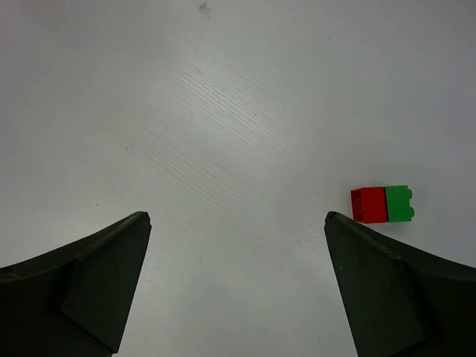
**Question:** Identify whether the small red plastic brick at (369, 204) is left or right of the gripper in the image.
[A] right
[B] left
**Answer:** A

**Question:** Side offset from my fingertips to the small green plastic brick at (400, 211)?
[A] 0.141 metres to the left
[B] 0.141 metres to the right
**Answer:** B

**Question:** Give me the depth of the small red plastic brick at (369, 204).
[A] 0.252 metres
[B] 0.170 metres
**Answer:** A

